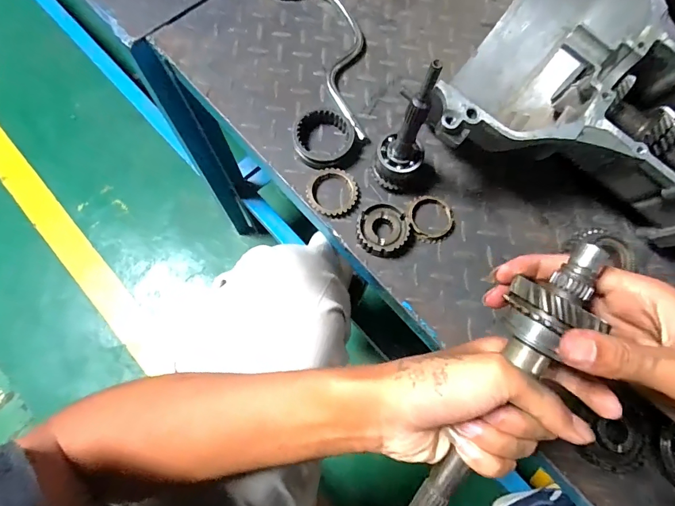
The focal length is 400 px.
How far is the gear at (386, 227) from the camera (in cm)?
44.5
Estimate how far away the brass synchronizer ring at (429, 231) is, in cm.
45.6
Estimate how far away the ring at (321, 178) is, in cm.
45.7
